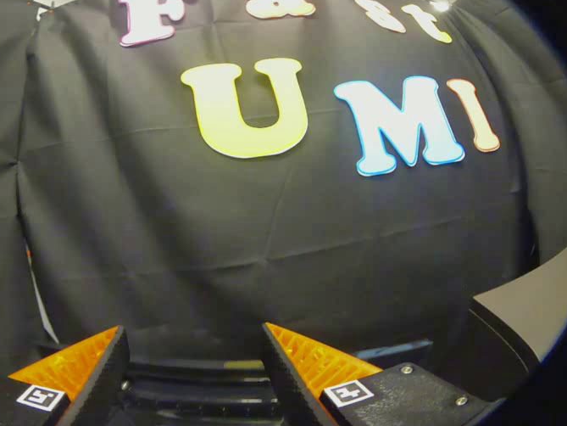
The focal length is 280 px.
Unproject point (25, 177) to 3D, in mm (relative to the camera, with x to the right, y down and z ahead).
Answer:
(-569, -98, 420)

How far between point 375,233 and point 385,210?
0.070m

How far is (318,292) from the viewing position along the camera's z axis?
0.623 m

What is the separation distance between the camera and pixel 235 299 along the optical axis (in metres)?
0.580

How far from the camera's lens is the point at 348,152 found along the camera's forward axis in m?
0.661

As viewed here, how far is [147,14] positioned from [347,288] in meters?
1.045

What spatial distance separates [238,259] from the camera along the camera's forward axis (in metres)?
0.585

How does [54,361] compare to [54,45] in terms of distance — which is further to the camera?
[54,45]

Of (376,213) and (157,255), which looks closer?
(157,255)

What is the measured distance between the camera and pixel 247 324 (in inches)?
23.14

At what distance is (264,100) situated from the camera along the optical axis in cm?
63.7

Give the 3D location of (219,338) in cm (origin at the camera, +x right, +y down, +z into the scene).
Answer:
(-12.9, 33.5, 57.6)

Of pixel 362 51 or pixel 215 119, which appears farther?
pixel 362 51

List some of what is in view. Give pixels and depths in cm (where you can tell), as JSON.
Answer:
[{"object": "cloth wall", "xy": [173, 220], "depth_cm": 55.2}, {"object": "washing machine", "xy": [202, 415]}]

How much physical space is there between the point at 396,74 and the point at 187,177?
2.260 ft

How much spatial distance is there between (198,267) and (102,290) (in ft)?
0.760

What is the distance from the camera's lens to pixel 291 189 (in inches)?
24.63

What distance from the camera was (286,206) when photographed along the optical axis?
0.619 meters
